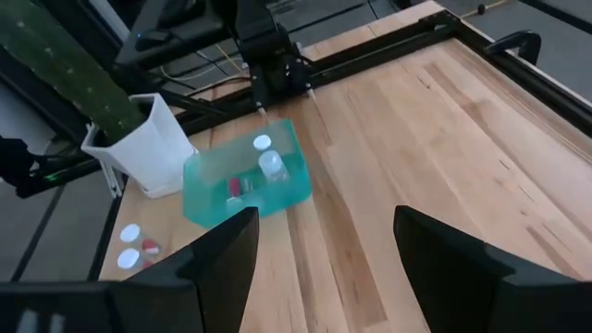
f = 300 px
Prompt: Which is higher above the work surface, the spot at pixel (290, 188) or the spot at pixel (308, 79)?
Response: the spot at pixel (290, 188)

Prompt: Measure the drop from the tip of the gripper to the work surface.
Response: approx. 260 mm

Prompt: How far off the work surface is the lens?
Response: approx. 354 mm

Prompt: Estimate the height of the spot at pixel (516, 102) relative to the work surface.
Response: approx. 0 mm

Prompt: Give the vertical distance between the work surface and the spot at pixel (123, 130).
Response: approx. 132 mm

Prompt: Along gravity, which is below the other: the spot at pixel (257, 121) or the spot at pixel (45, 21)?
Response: the spot at pixel (257, 121)

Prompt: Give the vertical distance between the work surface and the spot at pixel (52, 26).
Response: approx. 279 mm

